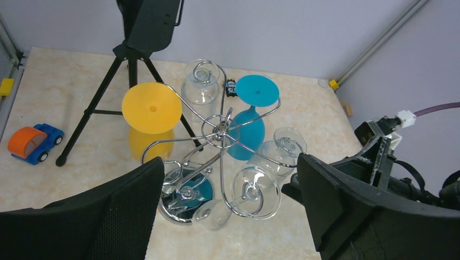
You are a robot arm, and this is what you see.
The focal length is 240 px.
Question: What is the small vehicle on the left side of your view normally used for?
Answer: Playing with

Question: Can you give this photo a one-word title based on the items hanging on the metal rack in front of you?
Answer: Glassware

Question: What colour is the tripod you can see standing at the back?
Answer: Black

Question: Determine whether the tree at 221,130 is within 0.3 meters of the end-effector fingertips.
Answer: yes

